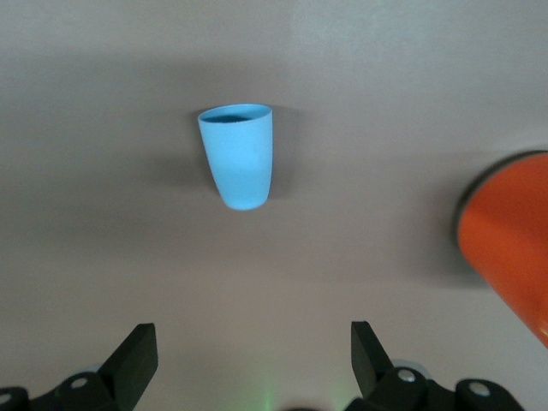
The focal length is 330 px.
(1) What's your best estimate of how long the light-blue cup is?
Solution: 0.117 m
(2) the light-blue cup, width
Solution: 0.068 m
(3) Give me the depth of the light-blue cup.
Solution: 0.318 m
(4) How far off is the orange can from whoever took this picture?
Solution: 0.359 m
